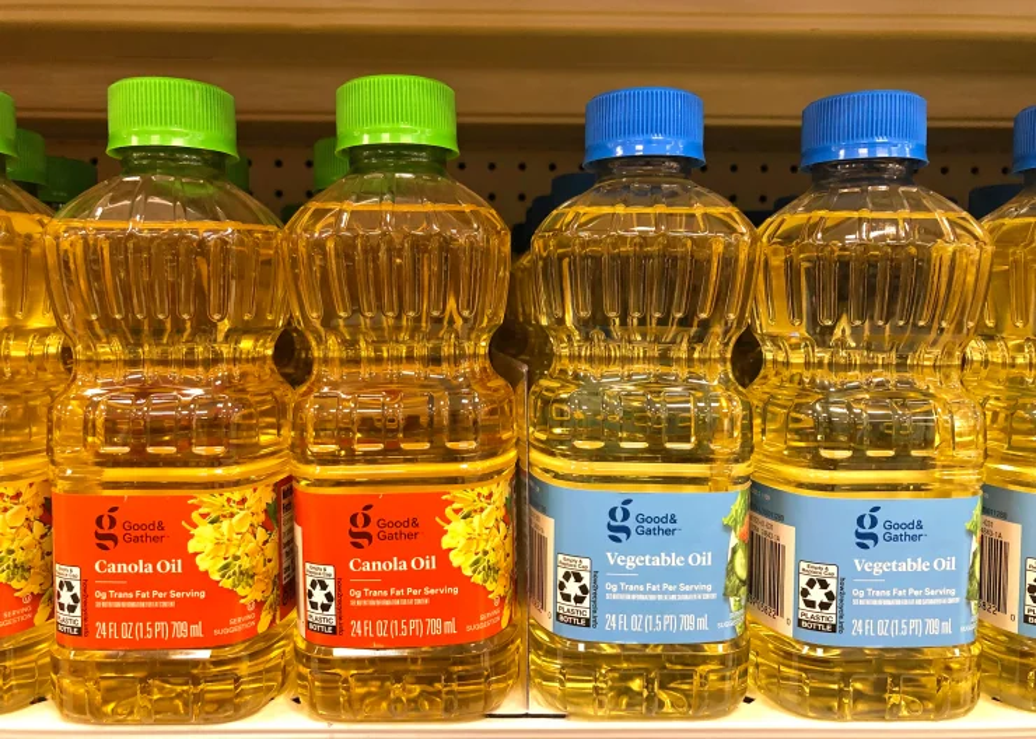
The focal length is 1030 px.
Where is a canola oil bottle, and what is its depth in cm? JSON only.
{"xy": [403, 423], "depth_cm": 36.5}
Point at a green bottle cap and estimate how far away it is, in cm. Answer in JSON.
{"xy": [170, 115], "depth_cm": 34.6}
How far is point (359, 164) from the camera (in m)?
0.381
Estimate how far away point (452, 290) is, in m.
0.385
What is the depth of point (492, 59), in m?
0.442
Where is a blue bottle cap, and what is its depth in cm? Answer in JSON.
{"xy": [865, 128], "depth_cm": 35.6}
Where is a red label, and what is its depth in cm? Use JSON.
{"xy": [174, 567], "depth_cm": 34.6}
